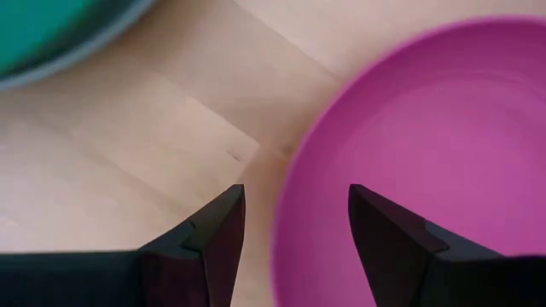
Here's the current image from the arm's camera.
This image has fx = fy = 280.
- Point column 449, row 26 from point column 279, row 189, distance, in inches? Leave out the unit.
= 4.5
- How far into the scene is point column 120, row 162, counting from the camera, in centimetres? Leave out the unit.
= 13.4
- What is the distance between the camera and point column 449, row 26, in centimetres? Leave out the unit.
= 13.1
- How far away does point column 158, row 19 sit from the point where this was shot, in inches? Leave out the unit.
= 5.0
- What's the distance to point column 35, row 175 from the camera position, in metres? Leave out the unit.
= 0.134
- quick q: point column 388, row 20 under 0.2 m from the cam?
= yes
